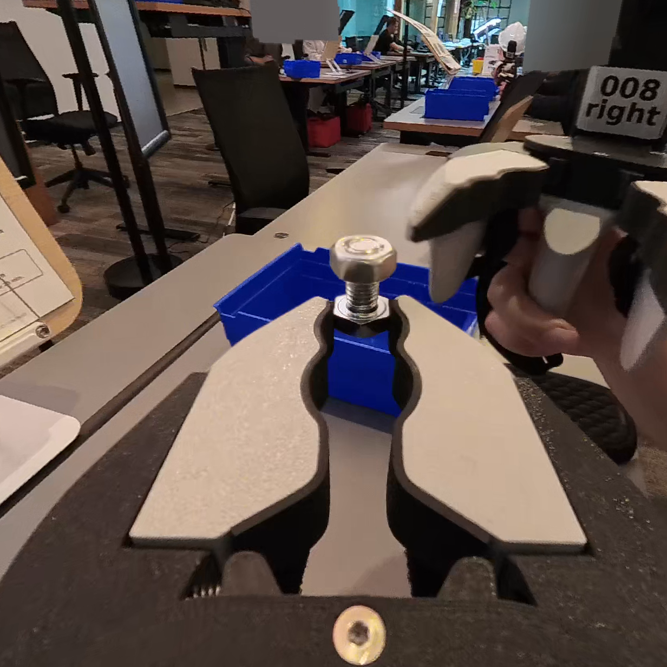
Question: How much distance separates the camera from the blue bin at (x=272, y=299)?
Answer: 65 centimeters

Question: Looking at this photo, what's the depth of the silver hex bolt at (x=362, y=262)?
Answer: 11 centimeters

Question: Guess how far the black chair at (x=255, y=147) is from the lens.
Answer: 152 centimeters

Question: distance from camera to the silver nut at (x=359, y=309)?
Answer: 13 centimeters

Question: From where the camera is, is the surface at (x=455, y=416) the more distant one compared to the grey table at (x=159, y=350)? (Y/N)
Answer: N

